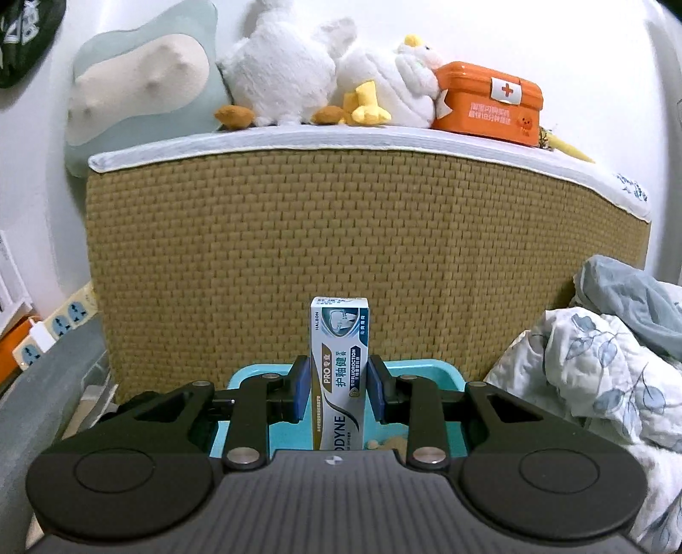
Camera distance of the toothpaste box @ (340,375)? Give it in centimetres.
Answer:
14.7 cm.
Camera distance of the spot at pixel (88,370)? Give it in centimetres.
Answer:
33.7 cm.
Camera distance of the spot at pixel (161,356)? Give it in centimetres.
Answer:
42.6 cm.
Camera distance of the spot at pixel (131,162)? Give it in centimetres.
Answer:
34.3 cm.
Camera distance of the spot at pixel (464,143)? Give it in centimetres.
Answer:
38.7 cm.
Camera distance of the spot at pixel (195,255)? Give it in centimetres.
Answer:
39.3 cm.
